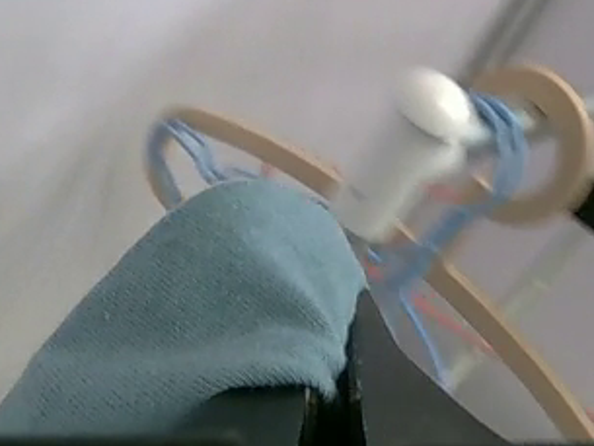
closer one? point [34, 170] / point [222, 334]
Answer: point [222, 334]
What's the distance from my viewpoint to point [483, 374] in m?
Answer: 0.96
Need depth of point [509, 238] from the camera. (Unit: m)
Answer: 0.90
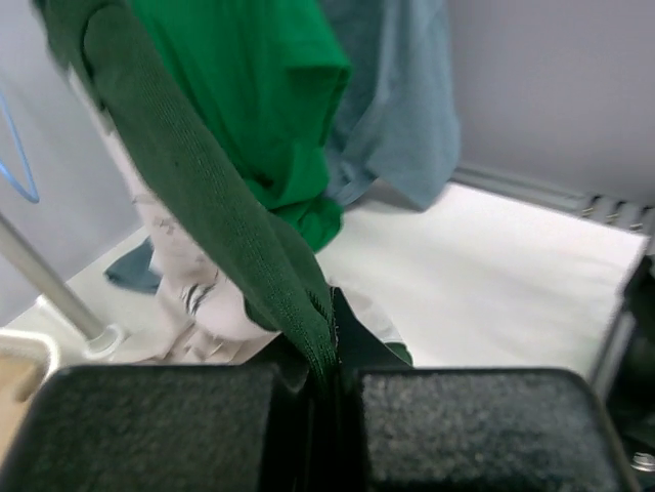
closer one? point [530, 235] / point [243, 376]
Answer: point [243, 376]
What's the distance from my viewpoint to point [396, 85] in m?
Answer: 0.50
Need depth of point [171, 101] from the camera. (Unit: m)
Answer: 0.09
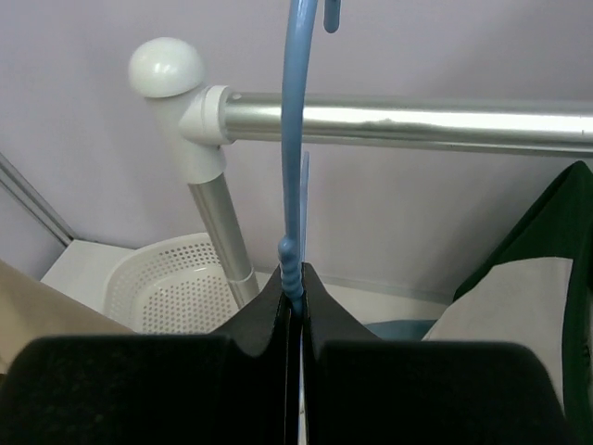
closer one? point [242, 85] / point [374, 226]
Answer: point [242, 85]
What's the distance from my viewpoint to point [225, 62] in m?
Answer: 0.40
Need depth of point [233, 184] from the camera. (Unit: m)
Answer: 0.56
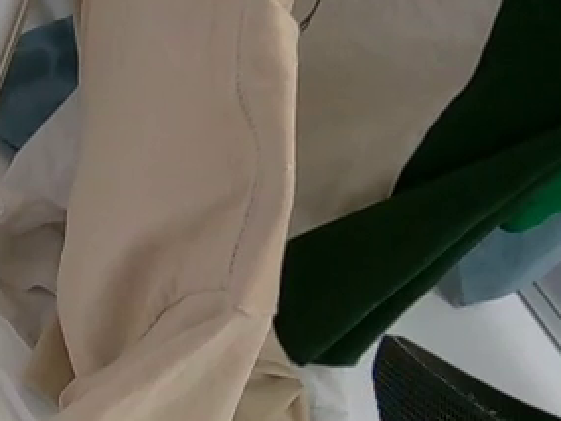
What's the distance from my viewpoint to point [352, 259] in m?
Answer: 0.52
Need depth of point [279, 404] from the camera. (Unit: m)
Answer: 0.53
